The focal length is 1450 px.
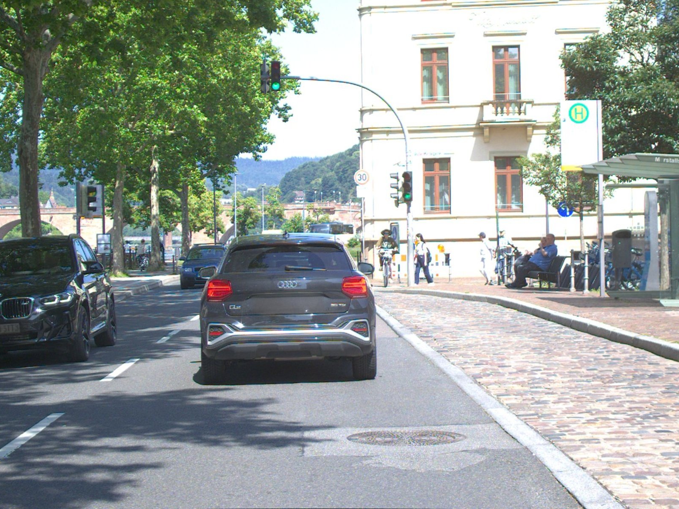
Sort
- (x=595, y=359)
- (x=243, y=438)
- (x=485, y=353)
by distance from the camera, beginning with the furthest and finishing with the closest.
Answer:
1. (x=485, y=353)
2. (x=595, y=359)
3. (x=243, y=438)

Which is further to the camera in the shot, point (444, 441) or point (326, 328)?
point (326, 328)

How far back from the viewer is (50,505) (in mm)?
8179

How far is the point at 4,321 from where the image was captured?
717 inches

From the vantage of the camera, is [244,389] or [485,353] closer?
[244,389]

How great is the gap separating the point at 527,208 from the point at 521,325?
33126 mm

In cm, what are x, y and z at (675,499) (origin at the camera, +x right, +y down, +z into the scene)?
(183, 132, 794)

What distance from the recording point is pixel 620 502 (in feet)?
25.5

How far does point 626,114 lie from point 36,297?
15.3 metres

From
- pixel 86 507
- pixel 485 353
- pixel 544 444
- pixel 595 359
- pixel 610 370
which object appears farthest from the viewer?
pixel 485 353

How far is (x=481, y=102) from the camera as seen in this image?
54721 mm

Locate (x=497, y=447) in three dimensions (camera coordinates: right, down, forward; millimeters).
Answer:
(1094, 1324, 10076)

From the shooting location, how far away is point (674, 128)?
30116 mm

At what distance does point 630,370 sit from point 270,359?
12.0ft

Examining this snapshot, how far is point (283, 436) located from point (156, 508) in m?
2.72

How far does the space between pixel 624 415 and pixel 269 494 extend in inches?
157

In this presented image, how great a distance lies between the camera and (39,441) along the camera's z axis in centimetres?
1091

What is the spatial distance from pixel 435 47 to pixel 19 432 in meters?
45.0

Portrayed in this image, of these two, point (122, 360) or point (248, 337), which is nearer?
point (248, 337)

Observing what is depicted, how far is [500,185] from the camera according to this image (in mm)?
54720

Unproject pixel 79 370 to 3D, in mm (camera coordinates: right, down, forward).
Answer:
(-3107, 1381, 17351)

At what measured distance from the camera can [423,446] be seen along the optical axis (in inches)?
409

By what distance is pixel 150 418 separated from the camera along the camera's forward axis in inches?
479
